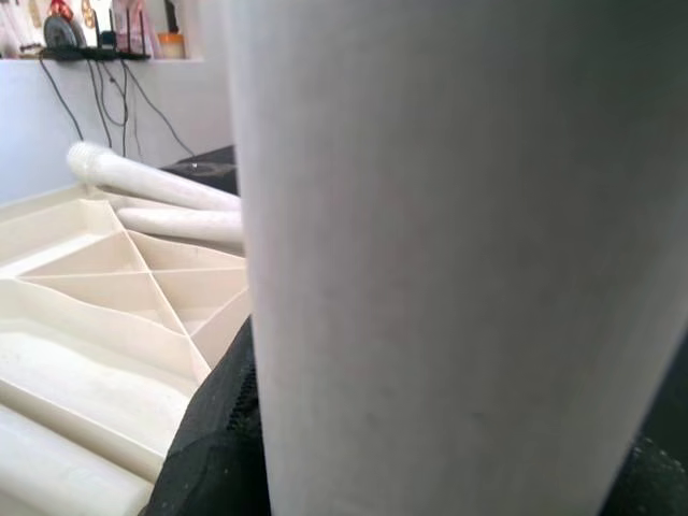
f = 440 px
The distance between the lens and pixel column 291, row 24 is 4.4 cm.
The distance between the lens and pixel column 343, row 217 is 4.9 cm.
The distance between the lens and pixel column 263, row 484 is 6.2 cm.
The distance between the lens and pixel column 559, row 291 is 5.0 cm.
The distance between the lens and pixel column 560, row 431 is 5.9 cm.
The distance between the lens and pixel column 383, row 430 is 5.7 cm.
